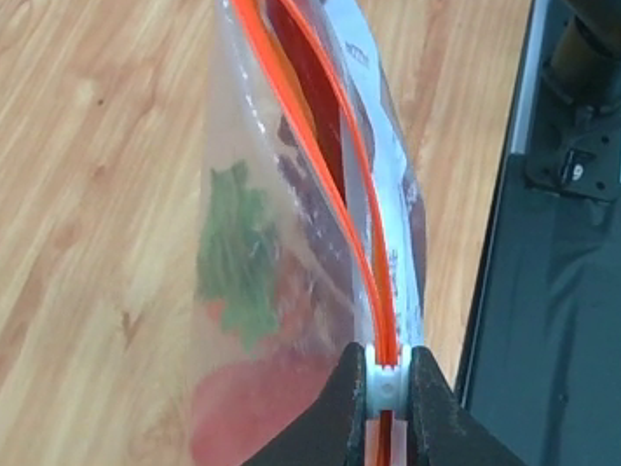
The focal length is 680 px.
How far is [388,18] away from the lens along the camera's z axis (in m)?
0.537

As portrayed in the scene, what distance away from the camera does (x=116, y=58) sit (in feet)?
1.680

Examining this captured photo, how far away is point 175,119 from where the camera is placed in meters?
0.491

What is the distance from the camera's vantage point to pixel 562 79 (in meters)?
0.480

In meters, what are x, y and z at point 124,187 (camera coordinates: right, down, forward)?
(-0.120, -0.029, 0.467)

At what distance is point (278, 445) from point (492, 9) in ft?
1.715

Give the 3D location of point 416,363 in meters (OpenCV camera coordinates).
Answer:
(0.020, 0.025, 0.128)

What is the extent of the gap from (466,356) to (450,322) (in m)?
0.025

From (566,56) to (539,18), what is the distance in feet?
0.287

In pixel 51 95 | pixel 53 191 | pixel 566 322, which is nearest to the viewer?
pixel 566 322

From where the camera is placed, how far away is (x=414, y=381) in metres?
0.118

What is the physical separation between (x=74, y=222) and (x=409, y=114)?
24.0cm

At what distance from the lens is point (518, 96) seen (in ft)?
1.674

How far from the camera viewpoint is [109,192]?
1.528ft

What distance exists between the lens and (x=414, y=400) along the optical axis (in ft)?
0.361

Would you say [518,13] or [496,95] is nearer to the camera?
[496,95]

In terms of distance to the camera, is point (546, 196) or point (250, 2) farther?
point (546, 196)

